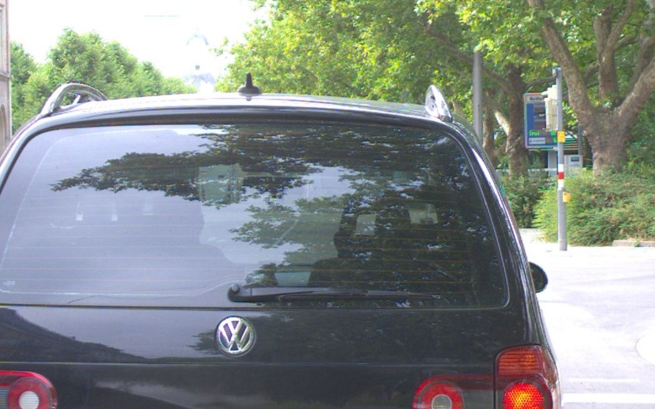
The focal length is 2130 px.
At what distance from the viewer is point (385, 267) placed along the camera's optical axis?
5279mm

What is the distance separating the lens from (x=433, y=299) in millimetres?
5243

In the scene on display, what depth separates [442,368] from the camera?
515 cm

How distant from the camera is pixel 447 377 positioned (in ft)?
17.3

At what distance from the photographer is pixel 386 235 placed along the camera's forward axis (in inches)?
205

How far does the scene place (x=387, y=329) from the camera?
5.14m

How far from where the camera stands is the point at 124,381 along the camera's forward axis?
5258mm

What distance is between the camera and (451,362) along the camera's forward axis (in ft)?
16.8

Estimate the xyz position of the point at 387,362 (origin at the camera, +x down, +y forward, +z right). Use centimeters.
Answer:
(38, 514, 15)

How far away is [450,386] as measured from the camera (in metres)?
5.16
